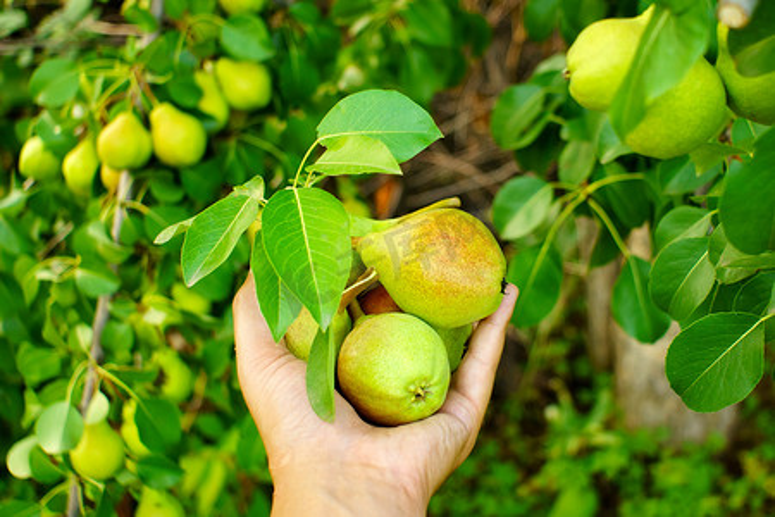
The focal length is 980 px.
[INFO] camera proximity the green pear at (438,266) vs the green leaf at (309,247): The green leaf.
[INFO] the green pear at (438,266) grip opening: 66 mm.
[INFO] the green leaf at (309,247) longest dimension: 69 mm.
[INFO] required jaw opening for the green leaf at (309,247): 40 mm.
